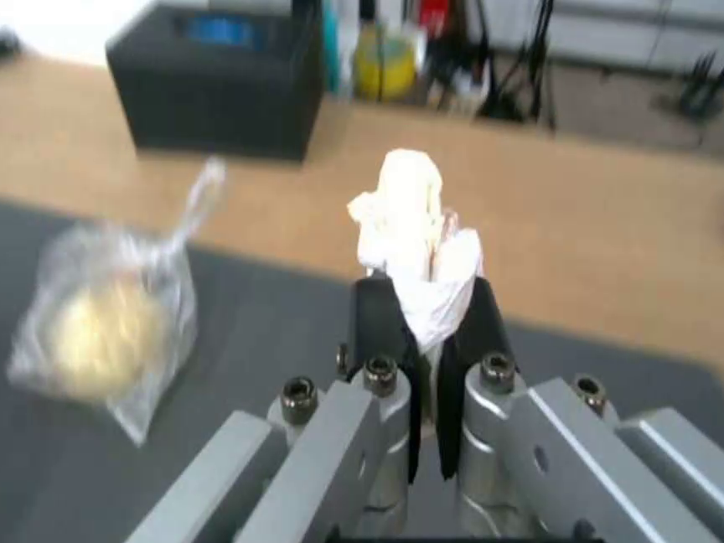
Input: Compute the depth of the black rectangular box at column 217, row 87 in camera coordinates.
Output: Maybe 432mm.
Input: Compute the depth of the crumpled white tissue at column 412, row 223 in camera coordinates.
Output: Maybe 117mm.
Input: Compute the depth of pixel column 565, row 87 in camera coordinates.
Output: Maybe 2353mm.
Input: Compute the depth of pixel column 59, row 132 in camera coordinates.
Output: Maybe 521mm.
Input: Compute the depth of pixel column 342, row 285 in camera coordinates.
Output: Maybe 368mm.
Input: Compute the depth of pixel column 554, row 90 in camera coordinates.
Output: Maybe 2353mm.
